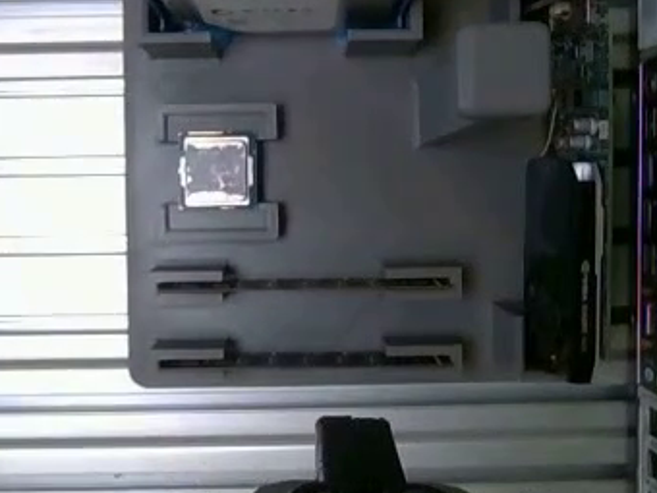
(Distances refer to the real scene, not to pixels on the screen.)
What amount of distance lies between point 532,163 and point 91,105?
21.1cm

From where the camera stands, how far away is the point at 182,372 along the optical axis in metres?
0.361

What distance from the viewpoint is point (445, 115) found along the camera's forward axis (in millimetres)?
306

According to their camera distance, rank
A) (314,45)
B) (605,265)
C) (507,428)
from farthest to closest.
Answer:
(507,428), (314,45), (605,265)

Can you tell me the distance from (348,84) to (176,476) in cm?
21.1

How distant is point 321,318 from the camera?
1.219 ft

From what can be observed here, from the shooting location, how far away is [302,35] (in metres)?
0.363

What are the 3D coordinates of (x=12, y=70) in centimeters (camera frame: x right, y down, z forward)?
(-15.6, -8.7, 36.6)

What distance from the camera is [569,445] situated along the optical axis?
1.278 ft

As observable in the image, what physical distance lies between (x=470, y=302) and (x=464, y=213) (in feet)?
0.141

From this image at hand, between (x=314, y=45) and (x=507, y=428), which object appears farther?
(x=507, y=428)

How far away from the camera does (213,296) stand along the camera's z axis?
361 mm

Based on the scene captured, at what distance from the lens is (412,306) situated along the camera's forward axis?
0.373 m

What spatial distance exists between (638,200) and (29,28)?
309 millimetres

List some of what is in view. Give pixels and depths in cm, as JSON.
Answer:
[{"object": "upright black card", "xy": [563, 265], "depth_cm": 31.3}, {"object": "grey holder tray", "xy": [321, 140], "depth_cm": 36.7}, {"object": "small square chip", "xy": [217, 167], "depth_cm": 35.4}]

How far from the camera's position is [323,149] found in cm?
36.7

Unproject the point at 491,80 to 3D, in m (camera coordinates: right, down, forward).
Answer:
(0.050, -0.051, 0.234)
